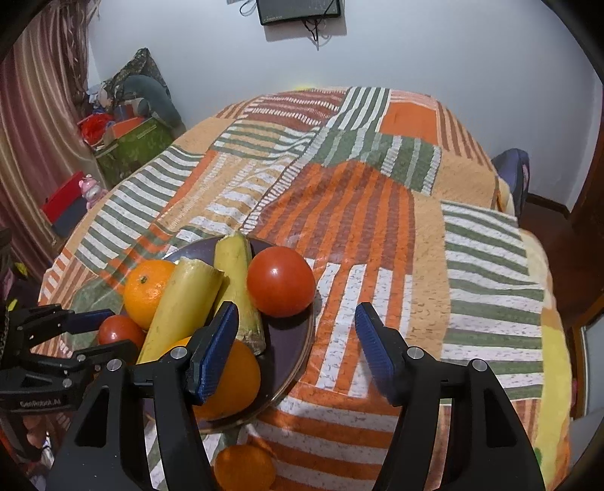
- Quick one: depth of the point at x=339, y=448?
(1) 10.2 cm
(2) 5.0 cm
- (1) 10.2 cm
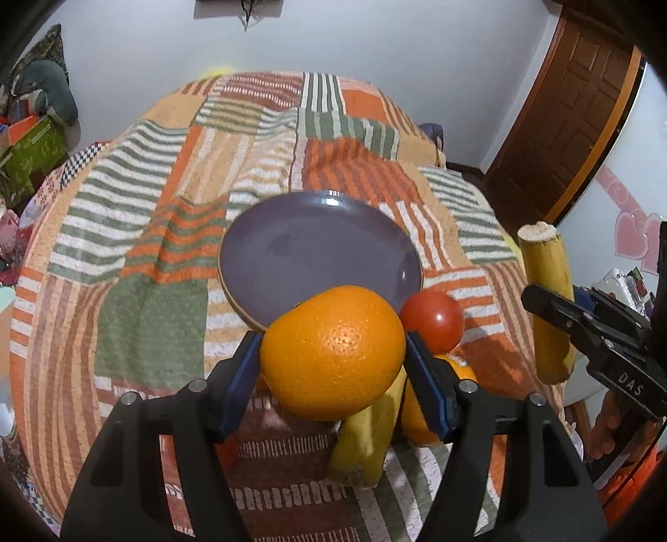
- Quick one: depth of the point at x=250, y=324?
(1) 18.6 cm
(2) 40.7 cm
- (1) 18.6 cm
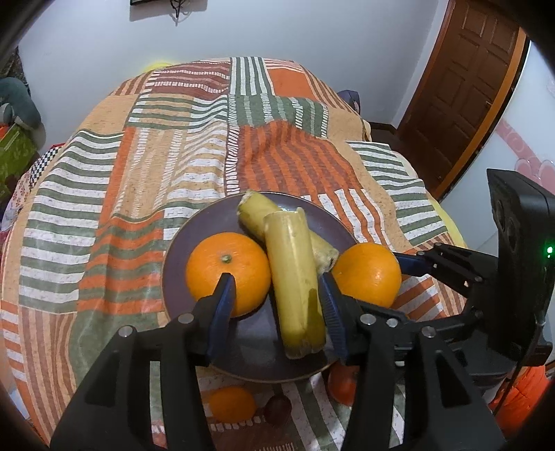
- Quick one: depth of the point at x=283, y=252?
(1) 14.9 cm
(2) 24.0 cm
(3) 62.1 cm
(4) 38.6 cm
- (1) 14.9 cm
